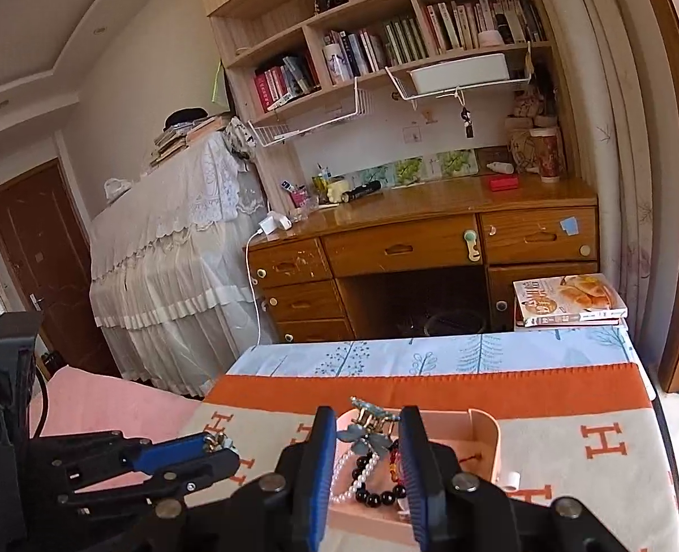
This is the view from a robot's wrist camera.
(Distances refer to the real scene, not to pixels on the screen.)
Work out how far point [542, 477] is from point [613, 290].
roughly 576 millimetres
Quick one: how much further out is point [232, 312] than point [576, 228]?
Point [232, 312] sits 591 millimetres further back.
Could you check if point [613, 290] is closer to the camera than 300 millimetres?
No
Point [489, 436] — depth?
The camera is 289 millimetres from point [489, 436].
